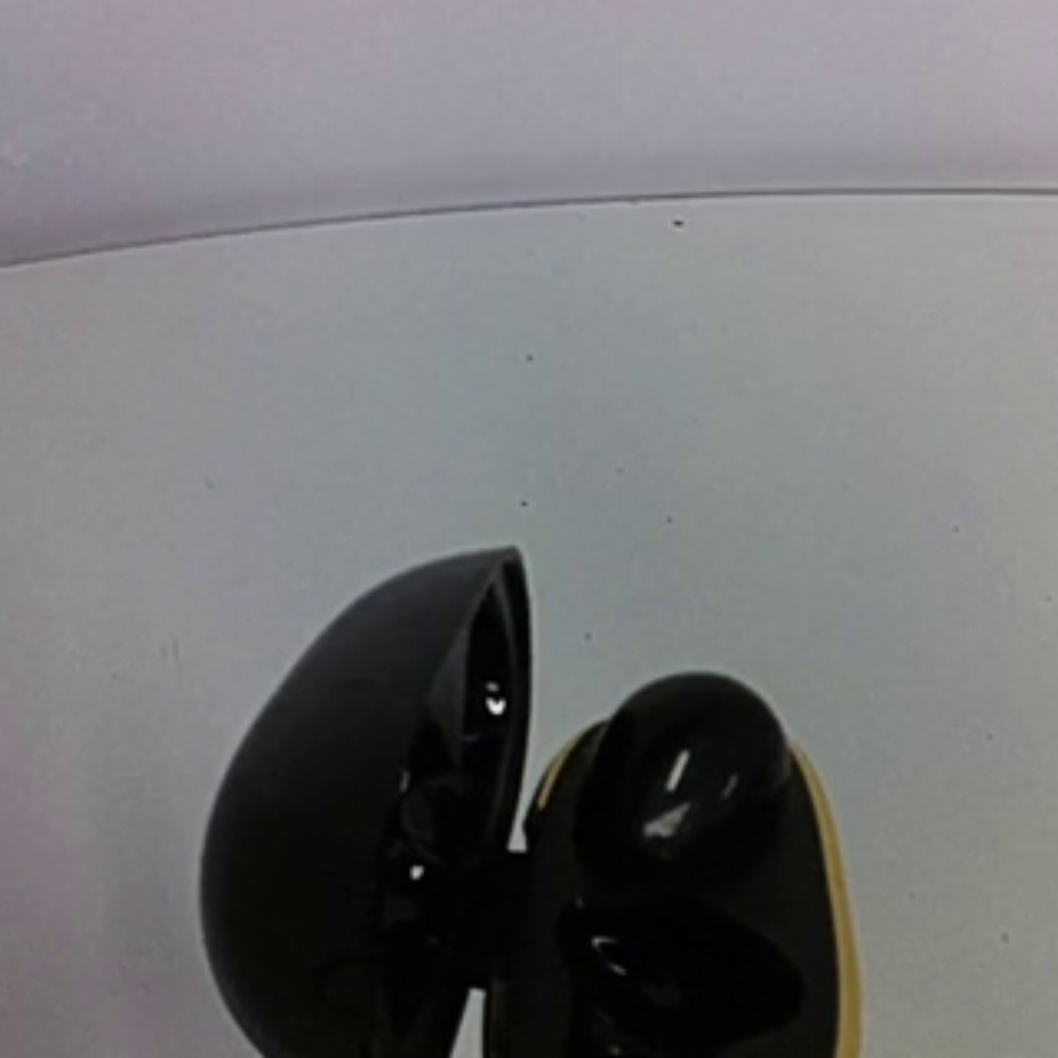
If the arm is centered on the lid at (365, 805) and needs to be centered on the glossy black earbud at (689, 768), does it move left or right in the camera view? right
For someone facing the lens head-on, which arm, right or left, would have to reach across their body to touch the lid? left
